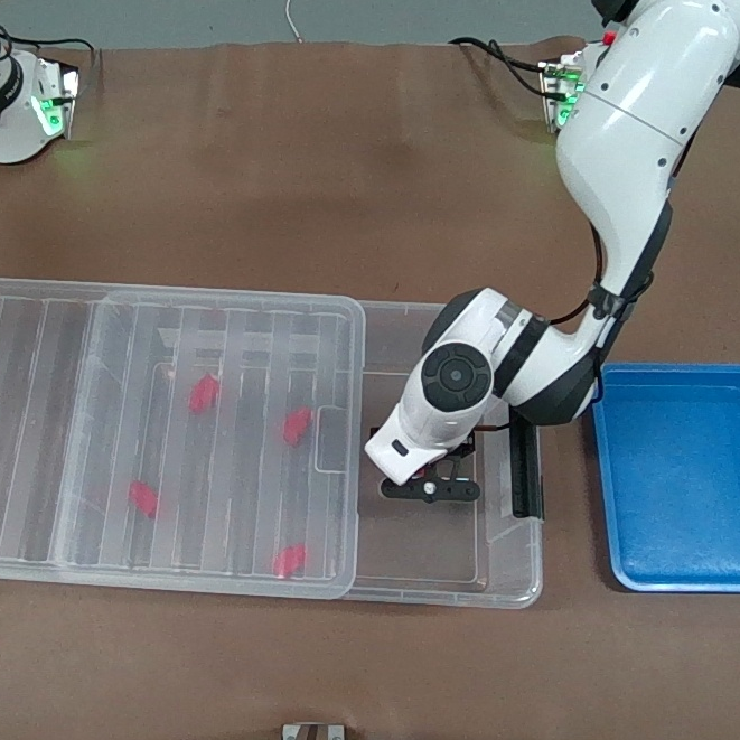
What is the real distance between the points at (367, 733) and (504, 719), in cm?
18.3
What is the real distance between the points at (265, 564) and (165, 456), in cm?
18.2
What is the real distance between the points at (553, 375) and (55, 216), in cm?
89.9
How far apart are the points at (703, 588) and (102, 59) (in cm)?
133.2
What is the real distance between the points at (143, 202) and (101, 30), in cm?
152.6
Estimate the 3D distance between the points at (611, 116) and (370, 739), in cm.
78.3
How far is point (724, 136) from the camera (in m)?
1.302
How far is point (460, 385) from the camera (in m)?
0.725
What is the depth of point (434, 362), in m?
0.733
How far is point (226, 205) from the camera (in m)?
1.267
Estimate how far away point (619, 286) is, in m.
0.723
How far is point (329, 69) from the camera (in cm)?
134.7
